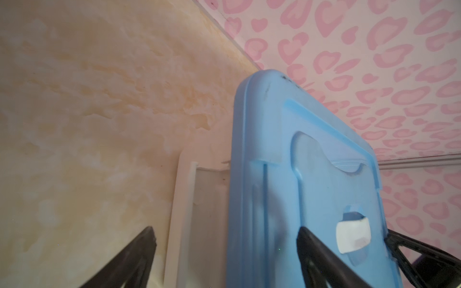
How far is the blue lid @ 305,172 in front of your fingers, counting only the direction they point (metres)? Around 0.039 m to go.
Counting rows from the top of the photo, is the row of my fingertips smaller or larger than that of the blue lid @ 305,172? The row number is larger for the fingertips.
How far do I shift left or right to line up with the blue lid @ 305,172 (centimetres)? I'd say 6.3 cm right.
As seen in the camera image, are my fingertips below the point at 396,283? No.
